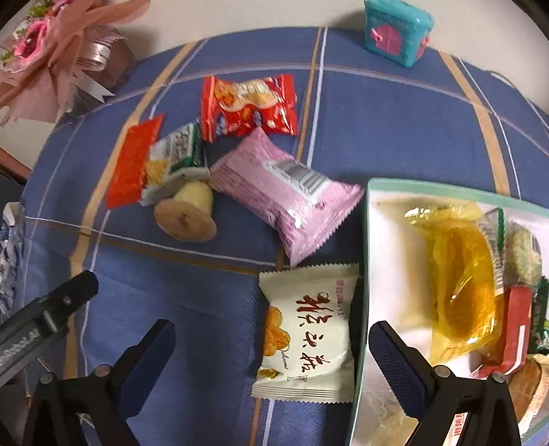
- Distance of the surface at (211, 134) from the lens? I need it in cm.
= 17.8
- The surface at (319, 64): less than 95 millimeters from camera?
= No.
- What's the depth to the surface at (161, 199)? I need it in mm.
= 181
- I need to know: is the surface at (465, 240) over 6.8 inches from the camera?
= No.
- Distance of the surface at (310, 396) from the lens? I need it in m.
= 0.113
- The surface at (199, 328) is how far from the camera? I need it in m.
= 0.150
